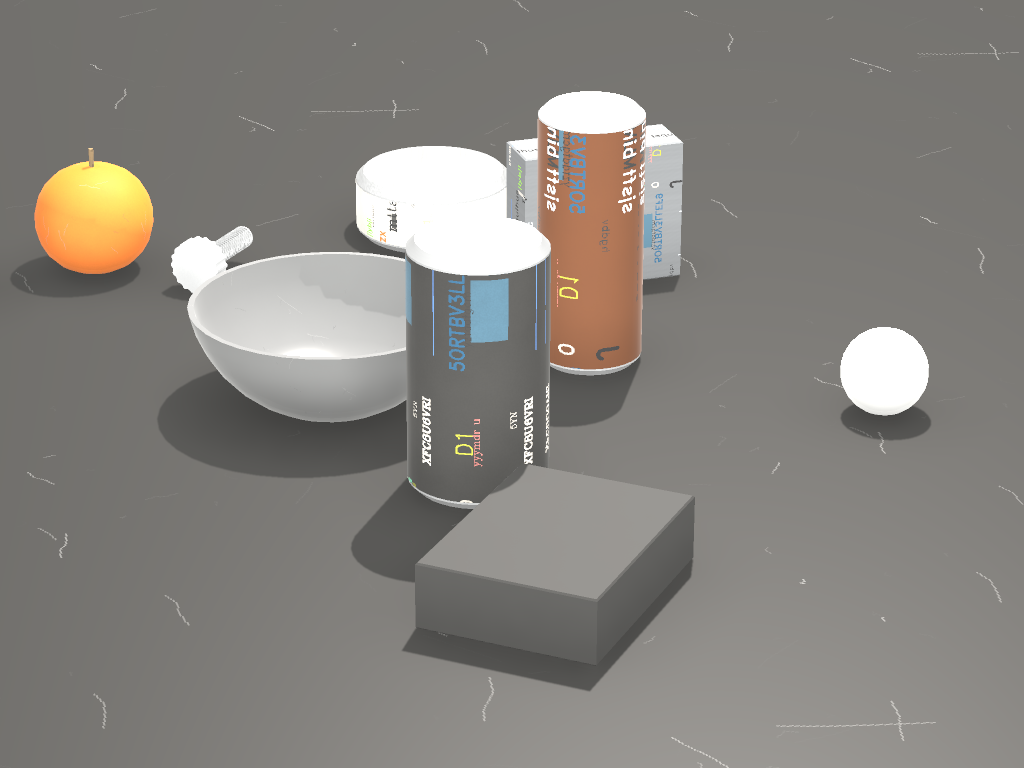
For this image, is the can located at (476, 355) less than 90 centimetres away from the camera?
nope

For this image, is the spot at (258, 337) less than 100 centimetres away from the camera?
nope

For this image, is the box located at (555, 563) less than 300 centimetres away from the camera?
yep

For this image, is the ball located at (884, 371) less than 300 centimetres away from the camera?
yep

